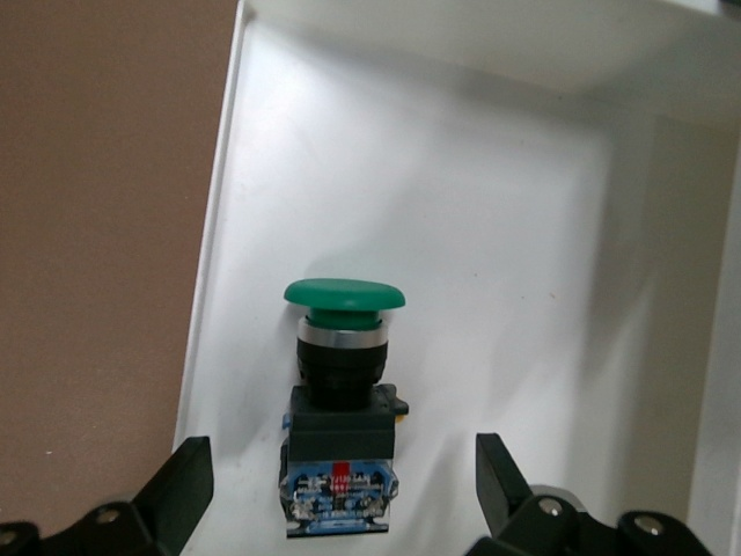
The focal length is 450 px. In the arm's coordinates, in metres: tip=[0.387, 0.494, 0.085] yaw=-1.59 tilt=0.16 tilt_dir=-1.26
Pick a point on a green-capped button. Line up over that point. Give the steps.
Green-capped button: at (340, 304)
Going straight down, the gripper lands at: (343, 442)
Offset right in the image ≈ -0.002 m
Offset up in the image ≈ 0.054 m
Image right, in the arm's axes = (cos(yaw), sin(yaw)) = (cos(-1.59), sin(-1.59)) = (-0.019, -1.000)
Image up, in the arm's axes = (-sin(yaw), cos(yaw)) = (1.000, -0.019)
Move = offset right × image right + offset up × image up = -0.002 × (-0.019, -1.000) + 0.054 × (1.000, -0.019) = (0.054, 0.001) m
Target = tip + move = (0.387, 0.494) + (0.054, 0.001) = (0.441, 0.495) m
Length of the move = √(0.054² + 0.001²) = 0.054 m
Lined up already (within 0.02 m)? 0.054 ≥ 0.02, so no
